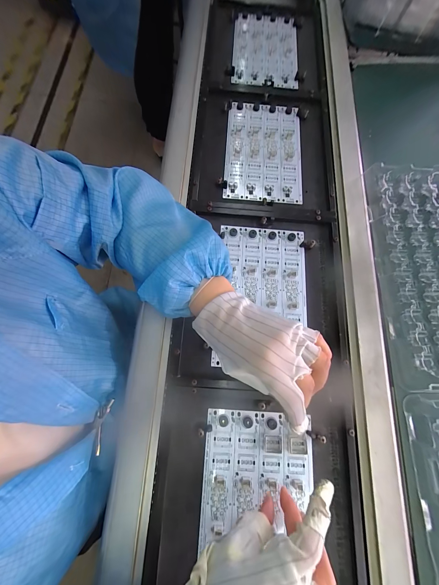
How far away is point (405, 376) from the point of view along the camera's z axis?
0.992 feet

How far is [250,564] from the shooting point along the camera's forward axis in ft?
0.622

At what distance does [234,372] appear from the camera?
221mm

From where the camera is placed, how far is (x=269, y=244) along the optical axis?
36.6 centimetres

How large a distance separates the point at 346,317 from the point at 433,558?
26.7cm

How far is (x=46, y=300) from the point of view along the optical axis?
0.747ft

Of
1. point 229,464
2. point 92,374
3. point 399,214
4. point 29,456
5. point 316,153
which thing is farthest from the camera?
point 316,153

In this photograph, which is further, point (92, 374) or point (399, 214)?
point (399, 214)

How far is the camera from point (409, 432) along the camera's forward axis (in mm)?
288

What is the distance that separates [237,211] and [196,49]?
1.198 ft

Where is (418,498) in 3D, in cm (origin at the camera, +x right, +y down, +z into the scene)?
(22.9, 23.7, 27.2)

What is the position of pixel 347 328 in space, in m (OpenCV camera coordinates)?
(0.178, 0.050, 0.327)

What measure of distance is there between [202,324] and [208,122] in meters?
0.392

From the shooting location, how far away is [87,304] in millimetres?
280

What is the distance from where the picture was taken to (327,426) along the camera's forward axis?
0.293 meters

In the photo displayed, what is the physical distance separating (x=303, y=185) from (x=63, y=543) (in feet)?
1.756

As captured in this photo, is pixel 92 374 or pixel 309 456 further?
pixel 309 456

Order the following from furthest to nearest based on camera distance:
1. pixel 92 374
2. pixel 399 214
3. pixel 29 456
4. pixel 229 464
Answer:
pixel 399 214 → pixel 229 464 → pixel 92 374 → pixel 29 456

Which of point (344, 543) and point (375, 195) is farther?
point (375, 195)

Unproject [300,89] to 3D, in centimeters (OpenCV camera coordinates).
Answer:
(15.7, -39.3, 45.8)

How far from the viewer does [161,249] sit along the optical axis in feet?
0.888

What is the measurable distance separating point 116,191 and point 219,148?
0.741 feet

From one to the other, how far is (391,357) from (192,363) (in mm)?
263
